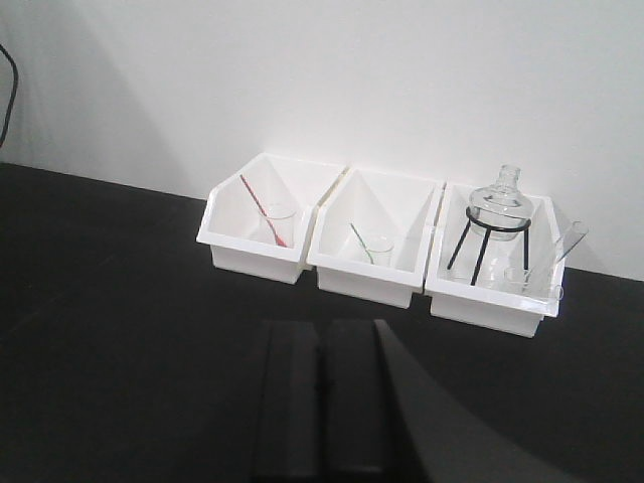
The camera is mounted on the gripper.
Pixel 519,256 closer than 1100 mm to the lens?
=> Yes.
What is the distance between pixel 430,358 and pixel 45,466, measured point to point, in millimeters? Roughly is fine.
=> 396 mm.
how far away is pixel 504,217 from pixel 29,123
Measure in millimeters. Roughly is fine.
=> 888 mm.
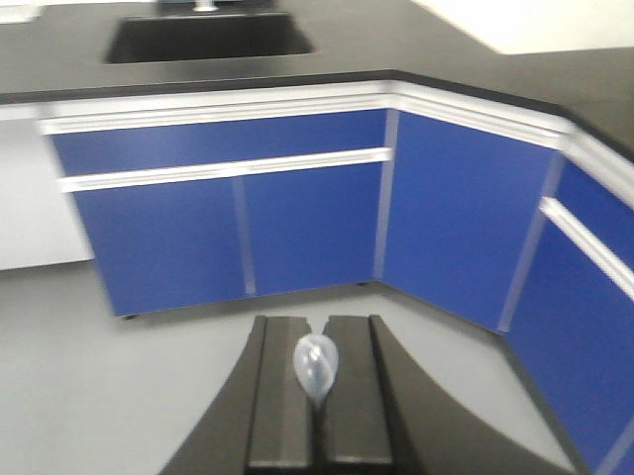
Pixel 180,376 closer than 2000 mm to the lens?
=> Yes.
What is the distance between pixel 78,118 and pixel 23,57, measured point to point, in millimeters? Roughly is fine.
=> 261 mm.
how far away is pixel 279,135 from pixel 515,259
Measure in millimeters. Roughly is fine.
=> 629 mm.
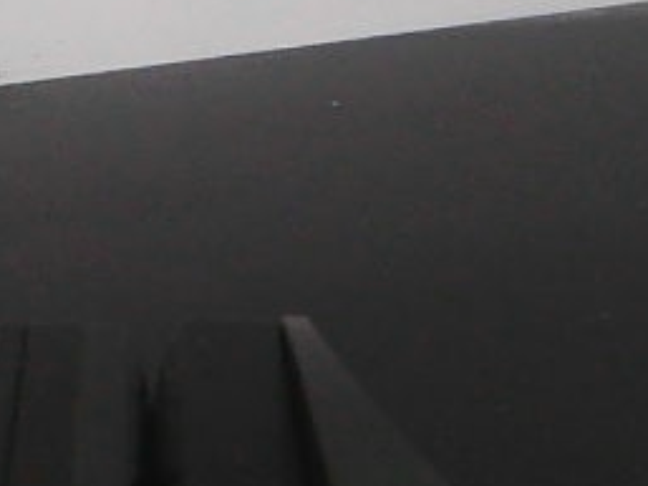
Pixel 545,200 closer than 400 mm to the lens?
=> No.
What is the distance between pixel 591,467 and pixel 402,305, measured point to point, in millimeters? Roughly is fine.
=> 122 mm.
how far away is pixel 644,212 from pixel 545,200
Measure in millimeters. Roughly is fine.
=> 43 mm.
